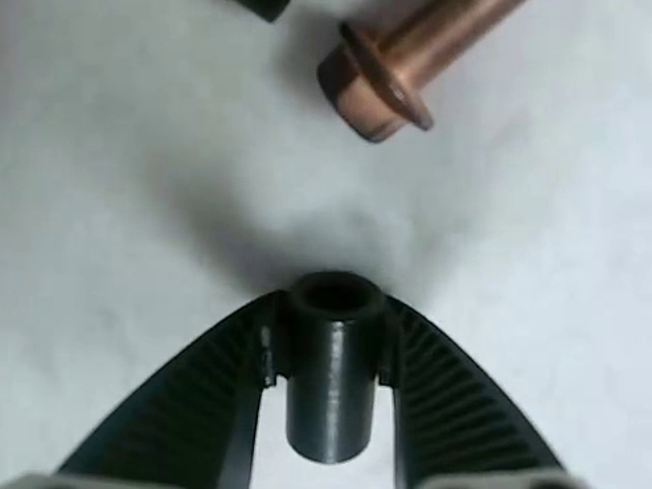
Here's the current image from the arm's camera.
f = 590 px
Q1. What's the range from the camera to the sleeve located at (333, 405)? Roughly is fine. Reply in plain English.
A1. I'd estimate 12cm.

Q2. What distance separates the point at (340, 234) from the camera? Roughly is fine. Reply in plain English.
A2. It's 12cm away.

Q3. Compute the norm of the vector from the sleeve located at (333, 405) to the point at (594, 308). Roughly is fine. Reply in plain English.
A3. Straight line: 6cm.

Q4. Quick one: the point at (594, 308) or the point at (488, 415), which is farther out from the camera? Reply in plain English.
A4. That would be the point at (594, 308).

